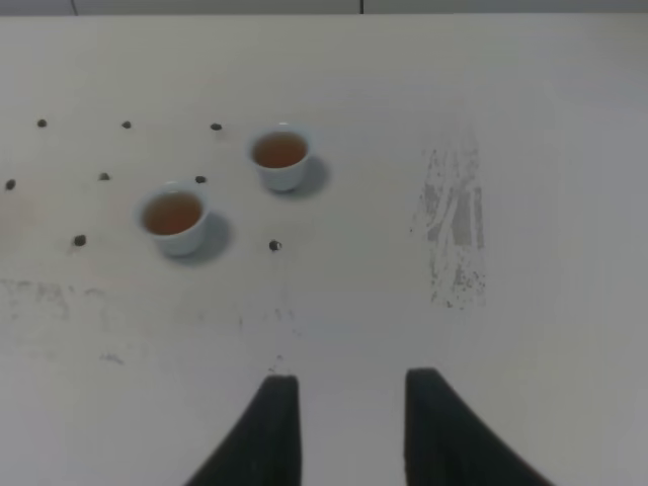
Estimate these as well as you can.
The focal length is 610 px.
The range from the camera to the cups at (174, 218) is 46.7 cm.
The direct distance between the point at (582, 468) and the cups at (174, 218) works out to 32.3 cm.
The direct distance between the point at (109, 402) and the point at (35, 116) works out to 33.7 cm.
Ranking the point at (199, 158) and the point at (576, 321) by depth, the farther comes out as the point at (199, 158).
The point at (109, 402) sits 40.1 cm from the camera.
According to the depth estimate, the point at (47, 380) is 41.4 cm from the camera.
